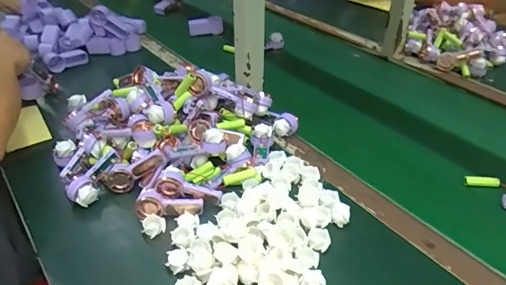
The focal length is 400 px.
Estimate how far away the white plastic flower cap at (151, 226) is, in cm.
55.6
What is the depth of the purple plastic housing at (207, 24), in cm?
113.0
